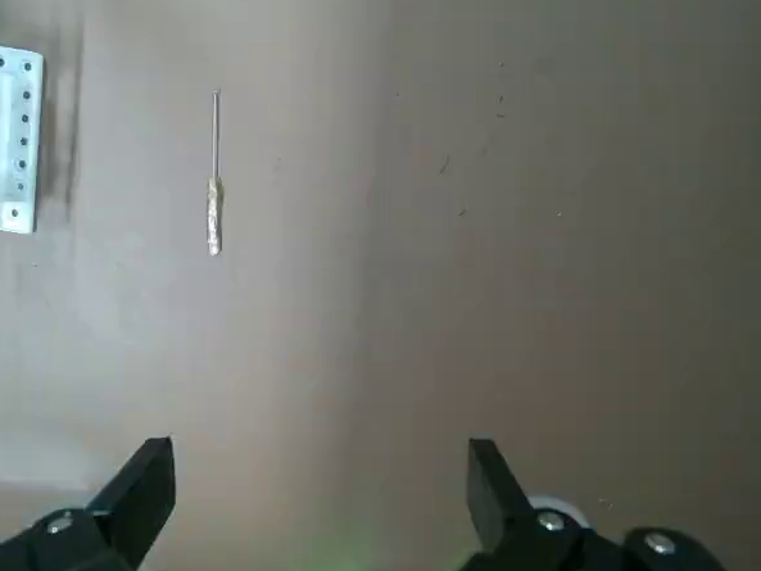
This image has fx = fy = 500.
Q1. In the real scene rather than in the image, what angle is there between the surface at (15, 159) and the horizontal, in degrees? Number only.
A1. 29

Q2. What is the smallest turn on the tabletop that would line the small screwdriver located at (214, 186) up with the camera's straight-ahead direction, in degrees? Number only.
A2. 2

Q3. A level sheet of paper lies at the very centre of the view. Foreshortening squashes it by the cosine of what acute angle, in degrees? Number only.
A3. 10

